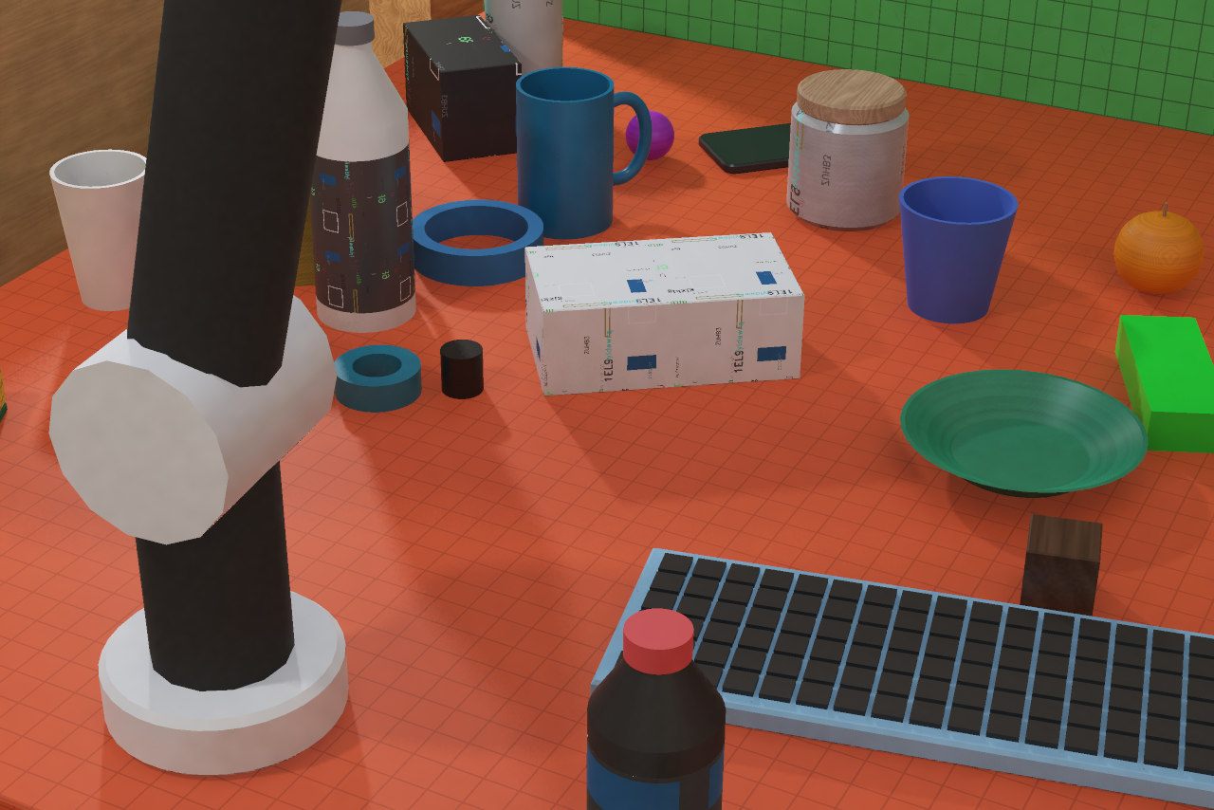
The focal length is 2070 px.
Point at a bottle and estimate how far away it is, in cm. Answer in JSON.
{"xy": [362, 192], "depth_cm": 136.7}
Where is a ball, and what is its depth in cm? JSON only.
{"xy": [658, 137], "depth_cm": 166.0}
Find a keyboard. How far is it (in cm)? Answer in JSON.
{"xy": [945, 675], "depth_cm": 105.9}
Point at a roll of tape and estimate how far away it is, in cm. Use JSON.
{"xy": [474, 223], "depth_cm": 155.2}
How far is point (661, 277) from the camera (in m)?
1.355
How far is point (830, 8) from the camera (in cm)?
185.1
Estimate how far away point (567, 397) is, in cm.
134.2
